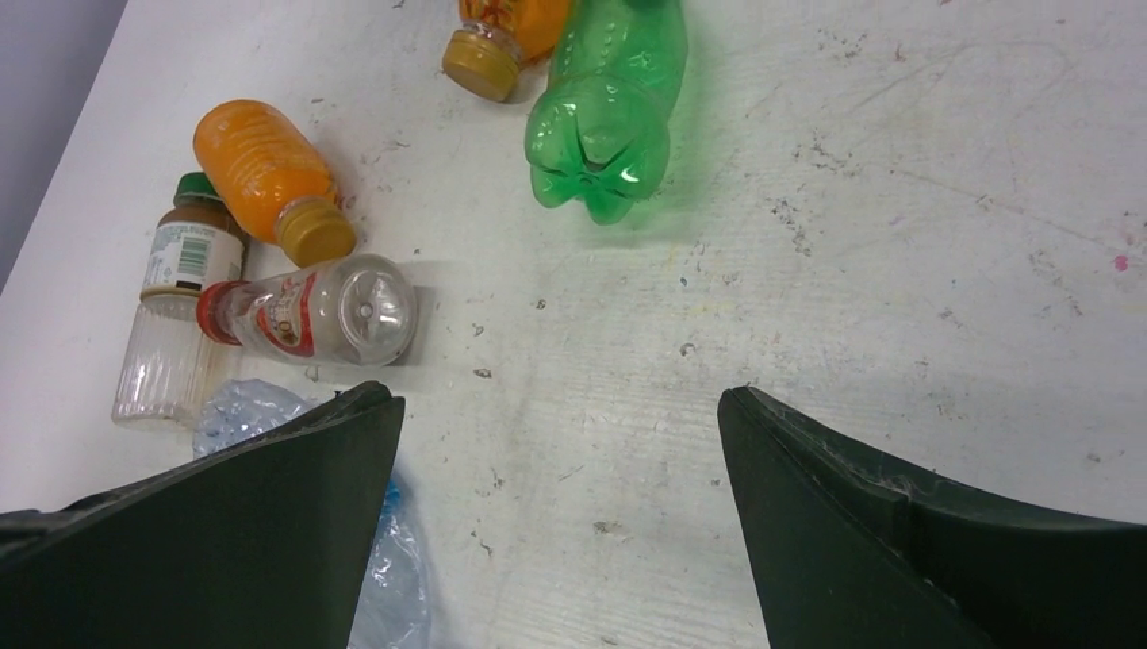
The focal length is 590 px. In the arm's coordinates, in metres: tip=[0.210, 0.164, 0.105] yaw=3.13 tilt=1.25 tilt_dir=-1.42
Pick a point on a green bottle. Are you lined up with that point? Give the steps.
Green bottle: pixel (599, 115)
Where the gripper would land if lowered straight down: (676, 445)
Offset right in the picture ~ -0.003 m
Offset up in the picture ~ 0.117 m
Picture right, in the arm's axes = (cos(yaw), sin(yaw)) = (cos(3.13), sin(3.13)) = (-1.000, 0.012)
Picture up, in the arm's axes = (-sin(yaw), cos(yaw)) = (-0.012, -1.000)
Move = offset right * picture right + offset up * picture up = -0.003 * (-1.000, 0.012) + 0.117 * (-0.012, -1.000) = (0.002, -0.117) m
Target = tip + move = (0.210, 0.164) + (0.002, -0.117) = (0.212, 0.047) m
Distance to move = sqrt(0.002**2 + (-0.117)**2) = 0.117 m
Lined up (within 0.02 m)? 0.117 >= 0.02, so no
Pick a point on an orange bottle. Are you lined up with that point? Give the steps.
Orange bottle: pixel (264, 168)
Where the gripper would land if lowered straight down: (676, 445)
Offset right in the picture ~ -0.217 m
Offset up in the picture ~ 0.165 m
Picture right, in the arm's axes = (cos(yaw), sin(yaw)) = (cos(3.13), sin(3.13)) = (-1.000, 0.012)
Picture up, in the arm's axes = (-sin(yaw), cos(yaw)) = (-0.012, -1.000)
Move = offset right * picture right + offset up * picture up = -0.217 * (-1.000, 0.012) + 0.165 * (-0.012, -1.000) = (0.215, -0.168) m
Target = tip + move = (0.210, 0.164) + (0.215, -0.168) = (0.425, -0.004) m
Distance to move = sqrt(0.215**2 + (-0.168)**2) = 0.273 m
Lined up (within 0.02 m)? 0.273 >= 0.02, so no
